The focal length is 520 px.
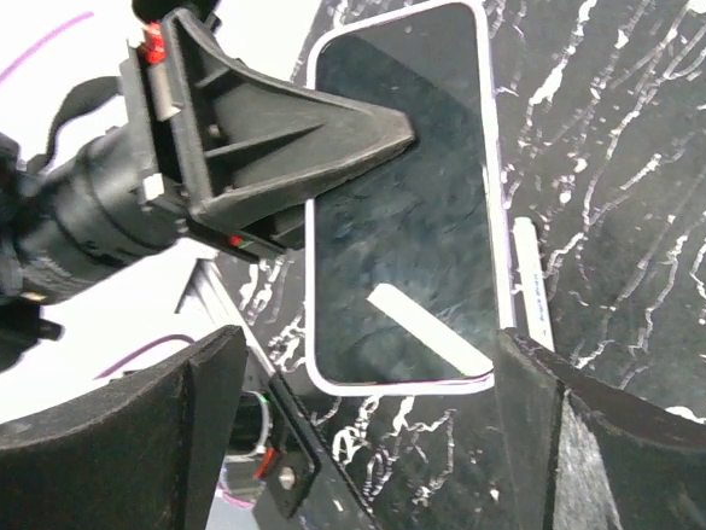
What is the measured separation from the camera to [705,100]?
0.273m

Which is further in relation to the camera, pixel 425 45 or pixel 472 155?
pixel 425 45

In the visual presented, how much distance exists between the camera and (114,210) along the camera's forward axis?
0.231 meters

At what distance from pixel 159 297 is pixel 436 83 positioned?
0.642 metres

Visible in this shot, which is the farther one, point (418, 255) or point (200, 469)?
point (418, 255)

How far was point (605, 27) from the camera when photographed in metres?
0.331

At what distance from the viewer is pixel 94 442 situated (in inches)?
3.00

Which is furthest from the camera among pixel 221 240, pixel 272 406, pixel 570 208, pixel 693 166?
pixel 272 406

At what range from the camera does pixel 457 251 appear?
0.175 m

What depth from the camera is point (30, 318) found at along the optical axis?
275 millimetres

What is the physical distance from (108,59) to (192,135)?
0.462 m

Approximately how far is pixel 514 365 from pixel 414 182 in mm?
88

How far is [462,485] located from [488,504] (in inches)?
0.87

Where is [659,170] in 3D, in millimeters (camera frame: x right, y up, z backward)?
(175, 54, -285)

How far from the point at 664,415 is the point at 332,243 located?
0.136 m

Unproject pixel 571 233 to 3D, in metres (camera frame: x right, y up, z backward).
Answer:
(0.138, 0.020, -0.321)

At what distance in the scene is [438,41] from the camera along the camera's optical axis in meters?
0.198

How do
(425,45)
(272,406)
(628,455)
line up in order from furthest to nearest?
(272,406) → (425,45) → (628,455)

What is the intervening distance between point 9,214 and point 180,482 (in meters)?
0.188

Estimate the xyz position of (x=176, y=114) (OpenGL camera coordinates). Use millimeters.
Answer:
(-68, 59, -211)

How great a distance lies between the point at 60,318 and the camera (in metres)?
0.699

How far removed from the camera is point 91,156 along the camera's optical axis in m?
0.235

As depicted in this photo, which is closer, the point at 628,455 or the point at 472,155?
the point at 628,455
